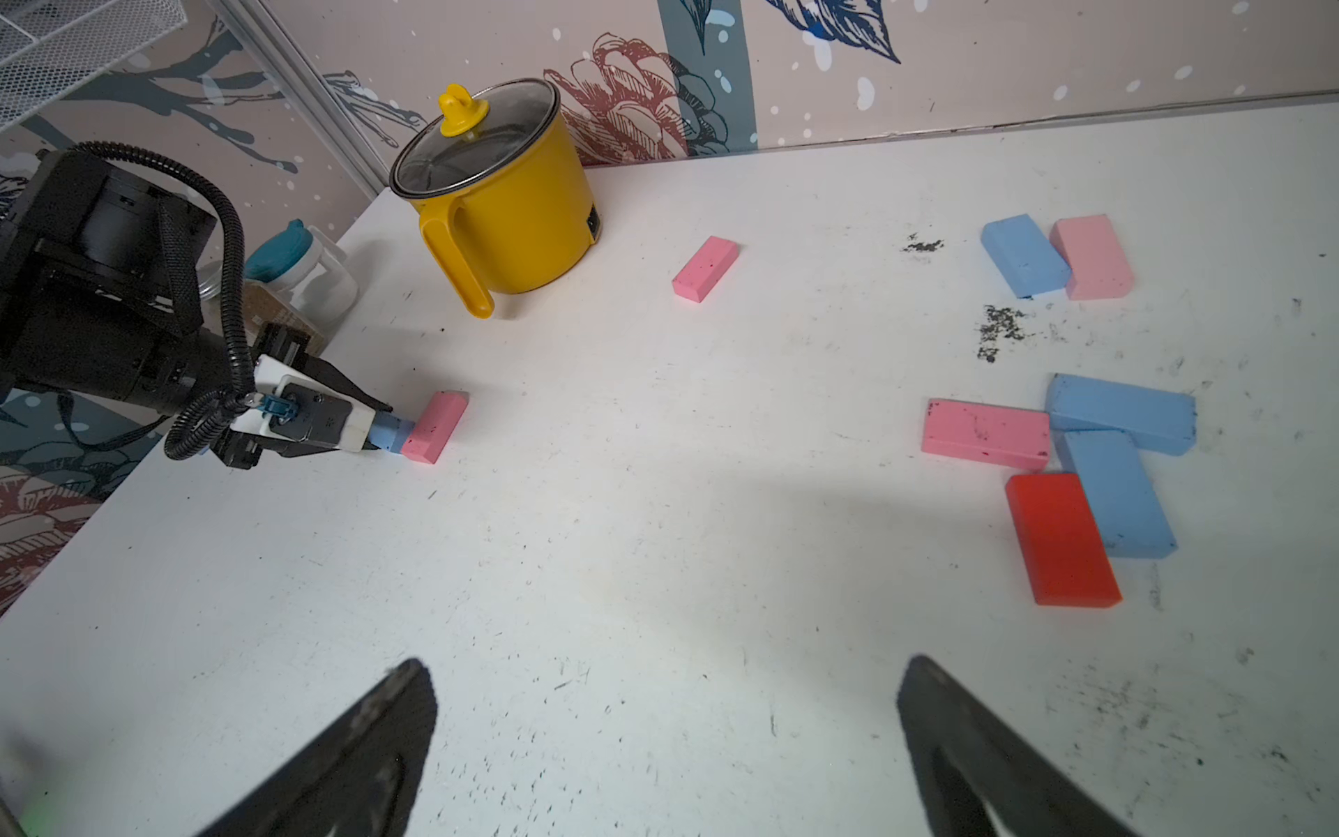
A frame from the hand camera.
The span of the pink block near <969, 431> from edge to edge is 3.2 cm.
